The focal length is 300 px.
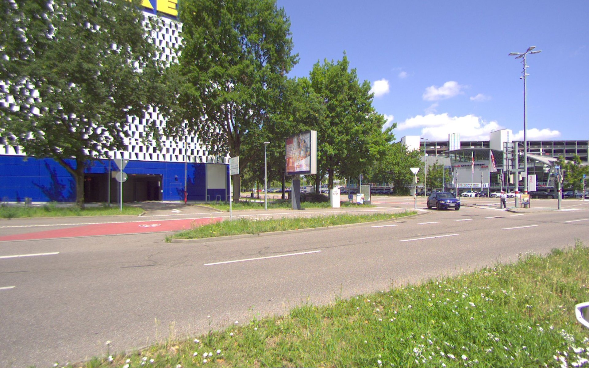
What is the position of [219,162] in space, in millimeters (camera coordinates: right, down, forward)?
(-8279, -2453, 32327)

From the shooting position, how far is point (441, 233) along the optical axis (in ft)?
33.4

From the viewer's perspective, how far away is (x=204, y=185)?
31.3m

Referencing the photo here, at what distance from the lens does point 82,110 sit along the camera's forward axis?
16.9 m

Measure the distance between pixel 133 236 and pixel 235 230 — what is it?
11.4ft

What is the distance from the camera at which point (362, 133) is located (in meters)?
30.4

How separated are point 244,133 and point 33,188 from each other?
2184 centimetres

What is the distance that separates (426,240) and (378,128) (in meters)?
26.9

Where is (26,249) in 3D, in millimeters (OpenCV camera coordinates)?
(-7173, 1600, 8008)

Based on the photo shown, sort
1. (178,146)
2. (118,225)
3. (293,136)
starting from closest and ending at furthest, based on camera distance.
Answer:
(118,225) → (293,136) → (178,146)

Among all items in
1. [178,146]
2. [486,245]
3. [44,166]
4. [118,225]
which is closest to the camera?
[486,245]

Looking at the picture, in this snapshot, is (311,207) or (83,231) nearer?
(83,231)

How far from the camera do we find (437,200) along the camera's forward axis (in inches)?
1096

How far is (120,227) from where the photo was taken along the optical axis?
12.4 meters

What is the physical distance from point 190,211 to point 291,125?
11.5 m

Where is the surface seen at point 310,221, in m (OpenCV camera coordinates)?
(0.57, 1.41, 12.45)

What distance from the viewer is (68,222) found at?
1345 centimetres

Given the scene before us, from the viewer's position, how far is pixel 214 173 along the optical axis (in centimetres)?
3208

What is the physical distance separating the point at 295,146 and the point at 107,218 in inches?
492

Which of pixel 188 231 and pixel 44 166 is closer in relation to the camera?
pixel 188 231

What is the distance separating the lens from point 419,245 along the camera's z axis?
7930 millimetres

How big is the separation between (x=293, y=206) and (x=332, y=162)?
13.5m
